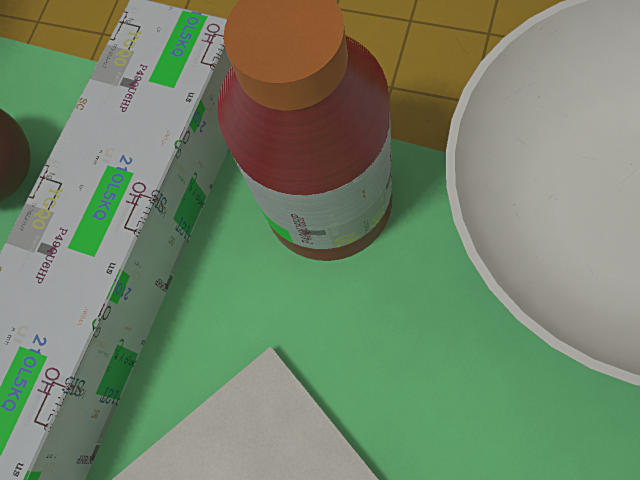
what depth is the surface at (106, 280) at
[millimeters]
224 mm.
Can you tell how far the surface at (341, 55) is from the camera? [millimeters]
168 mm.
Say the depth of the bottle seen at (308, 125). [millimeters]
179 mm.
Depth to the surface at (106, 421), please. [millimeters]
248 mm.
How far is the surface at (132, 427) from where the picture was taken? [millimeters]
250 mm.
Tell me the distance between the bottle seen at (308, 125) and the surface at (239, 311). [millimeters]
103 mm.
